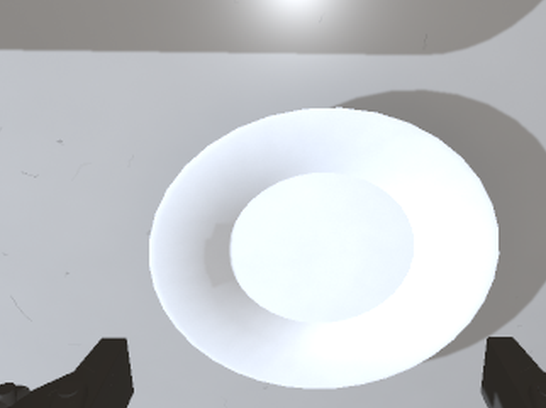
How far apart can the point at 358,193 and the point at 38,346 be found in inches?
7.29

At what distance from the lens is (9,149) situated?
0.719 ft

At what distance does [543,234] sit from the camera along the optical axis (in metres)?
0.23

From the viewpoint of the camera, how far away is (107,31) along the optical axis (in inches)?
7.60

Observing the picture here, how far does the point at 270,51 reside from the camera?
0.640 feet

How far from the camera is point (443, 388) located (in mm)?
288

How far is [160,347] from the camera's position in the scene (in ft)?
0.91

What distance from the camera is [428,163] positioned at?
202mm

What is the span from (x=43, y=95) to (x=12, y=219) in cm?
6.3

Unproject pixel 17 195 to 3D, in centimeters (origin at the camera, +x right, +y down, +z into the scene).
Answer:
(-11.0, -0.4, 23.1)

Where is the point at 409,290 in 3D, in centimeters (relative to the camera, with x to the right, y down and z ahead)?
(6.4, 4.0, 24.5)

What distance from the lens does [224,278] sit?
0.799ft
